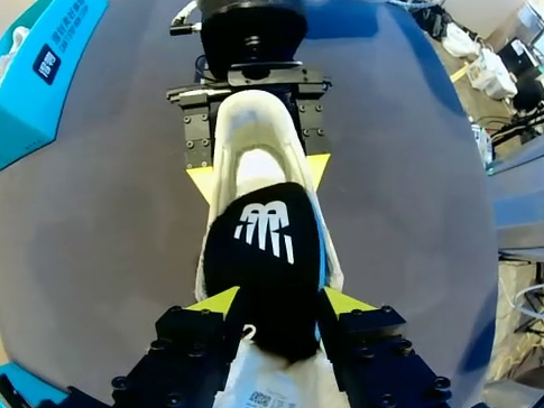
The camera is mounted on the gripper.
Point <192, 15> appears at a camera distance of 10.9 inches.
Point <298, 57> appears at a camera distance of 10.4 inches.
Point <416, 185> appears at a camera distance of 9.5 inches.
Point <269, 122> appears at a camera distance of 5.2 inches.
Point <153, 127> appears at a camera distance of 9.6 inches.
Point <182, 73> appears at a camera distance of 10.1 inches.
